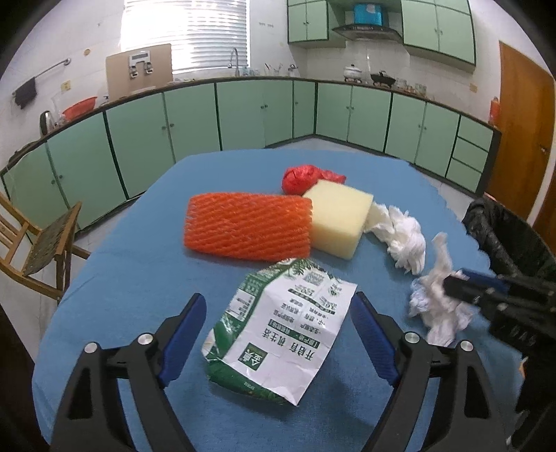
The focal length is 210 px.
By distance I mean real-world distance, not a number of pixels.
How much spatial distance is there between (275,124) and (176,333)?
2178 mm

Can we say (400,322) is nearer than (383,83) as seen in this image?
Yes

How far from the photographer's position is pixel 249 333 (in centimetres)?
11.8

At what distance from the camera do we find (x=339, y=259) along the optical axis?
0.206 m

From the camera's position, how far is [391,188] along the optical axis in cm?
33.0

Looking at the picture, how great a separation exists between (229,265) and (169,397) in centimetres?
13.4

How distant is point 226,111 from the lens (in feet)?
4.850

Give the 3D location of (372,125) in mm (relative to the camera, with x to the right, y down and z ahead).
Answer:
(993, -1175, 1868)

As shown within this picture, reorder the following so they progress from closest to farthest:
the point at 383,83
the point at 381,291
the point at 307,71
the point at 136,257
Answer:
the point at 381,291, the point at 136,257, the point at 383,83, the point at 307,71

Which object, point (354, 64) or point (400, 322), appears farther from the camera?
point (354, 64)

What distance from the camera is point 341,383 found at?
116 millimetres

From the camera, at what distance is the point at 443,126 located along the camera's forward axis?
132.3 cm

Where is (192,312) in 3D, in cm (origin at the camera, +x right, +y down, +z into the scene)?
(-4.2, 3.6, 9.2)

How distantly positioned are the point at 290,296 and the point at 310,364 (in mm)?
43

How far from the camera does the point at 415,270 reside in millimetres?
179

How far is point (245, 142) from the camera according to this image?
5.846 feet

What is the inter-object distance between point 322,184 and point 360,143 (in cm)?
223.9

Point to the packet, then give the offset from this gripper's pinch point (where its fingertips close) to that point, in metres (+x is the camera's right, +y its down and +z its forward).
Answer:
(283, 330), offset (0.003, 0.019, -0.017)
